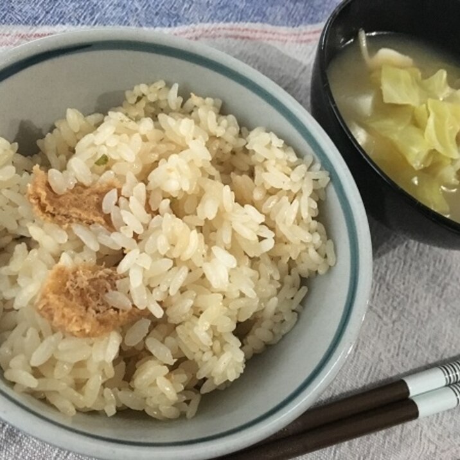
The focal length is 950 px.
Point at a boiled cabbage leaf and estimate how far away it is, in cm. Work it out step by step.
Position in the image: (401, 86)
Endpoints: (381, 73), (423, 101)
Size in pixels = sqrt((423 - 381)**2 + (101 - 73)**2) = 50 px
Actual size ~ 2.0 cm
Depth = focal length * actual size / size in pixels = 950 * 2.0 / 50 = 38.0 cm
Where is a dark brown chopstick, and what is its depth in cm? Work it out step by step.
Position in the image: (344, 408)
Endpoints: (259, 443), (406, 387)
Size in pixels = sqrt((406 - 259)**2 + (443 - 387)**2) = 157 px
Actual size ~ 5.5 cm
Depth = focal length * actual size / size in pixels = 950 * 5.5 / 157 = 33.3 cm
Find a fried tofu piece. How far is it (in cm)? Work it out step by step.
Position in the image: (83, 301)
Endpoints: (42, 288), (148, 315)
Size in pixels = sqrt((148 - 42)**2 + (315 - 288)**2) = 109 px
Actual size ~ 3.3 cm
Depth = focal length * actual size / size in pixels = 950 * 3.3 / 109 = 28.8 cm
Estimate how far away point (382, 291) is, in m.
0.36
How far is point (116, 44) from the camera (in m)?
0.32
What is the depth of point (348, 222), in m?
0.31
